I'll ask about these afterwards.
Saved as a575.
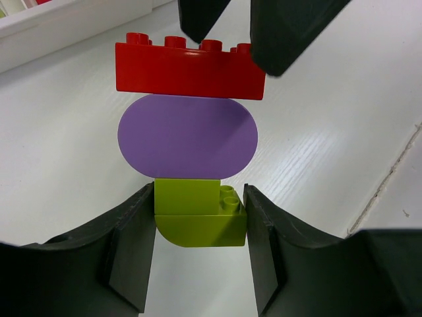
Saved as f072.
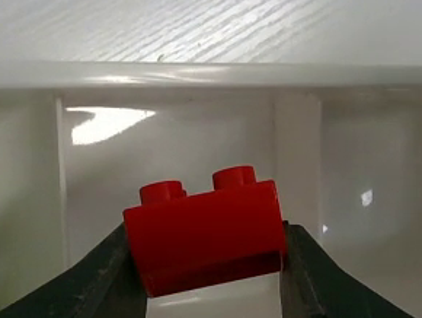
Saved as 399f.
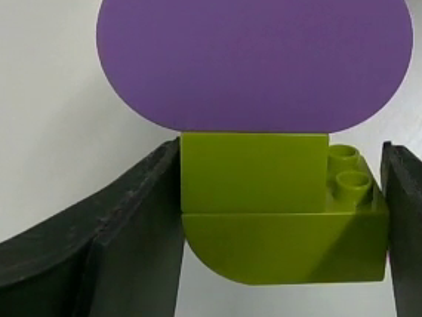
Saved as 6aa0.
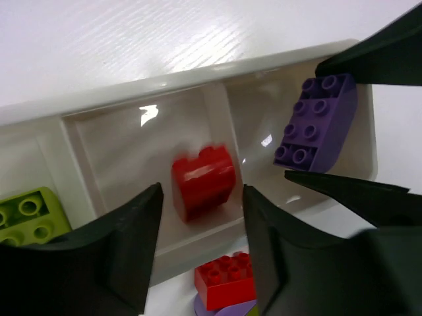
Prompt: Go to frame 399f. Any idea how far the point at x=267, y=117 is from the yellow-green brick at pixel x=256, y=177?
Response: Looks like 0.014 m.

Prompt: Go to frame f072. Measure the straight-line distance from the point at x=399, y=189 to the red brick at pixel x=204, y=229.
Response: About 0.159 m, straight-line.

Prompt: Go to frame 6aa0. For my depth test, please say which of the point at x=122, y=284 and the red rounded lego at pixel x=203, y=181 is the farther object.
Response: The red rounded lego at pixel x=203, y=181 is the more distant one.

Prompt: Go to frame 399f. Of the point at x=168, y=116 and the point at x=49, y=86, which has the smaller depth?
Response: The closer one is the point at x=168, y=116.

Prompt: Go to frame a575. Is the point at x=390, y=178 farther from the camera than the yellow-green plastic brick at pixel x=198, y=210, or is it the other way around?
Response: Probably the point at x=390, y=178.

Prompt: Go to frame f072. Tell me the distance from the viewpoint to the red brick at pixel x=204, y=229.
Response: About 0.119 m.

